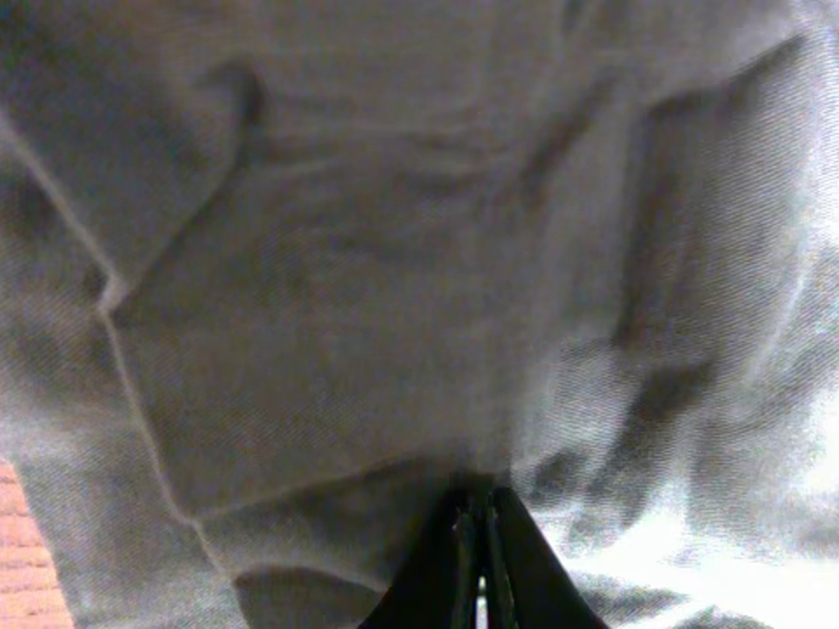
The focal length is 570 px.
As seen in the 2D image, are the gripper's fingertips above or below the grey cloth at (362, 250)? below
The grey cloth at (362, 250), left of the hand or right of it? left
